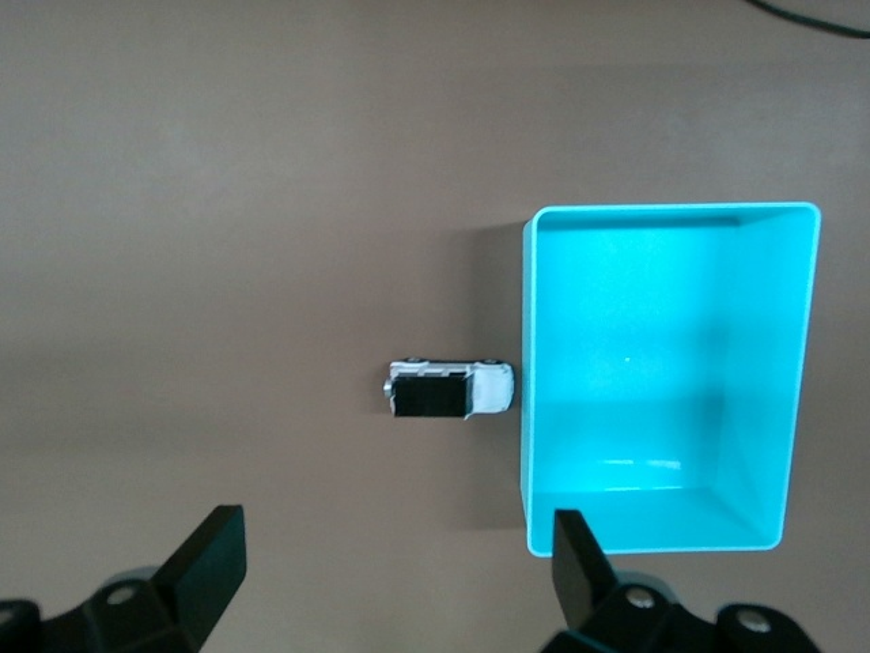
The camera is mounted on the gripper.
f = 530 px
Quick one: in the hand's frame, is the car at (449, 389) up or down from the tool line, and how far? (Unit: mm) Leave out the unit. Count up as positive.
-28

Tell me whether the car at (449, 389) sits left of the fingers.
No

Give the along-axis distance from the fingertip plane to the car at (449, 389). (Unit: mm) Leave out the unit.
296

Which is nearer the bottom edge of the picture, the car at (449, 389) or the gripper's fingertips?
The gripper's fingertips

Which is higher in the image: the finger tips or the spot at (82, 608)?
The finger tips

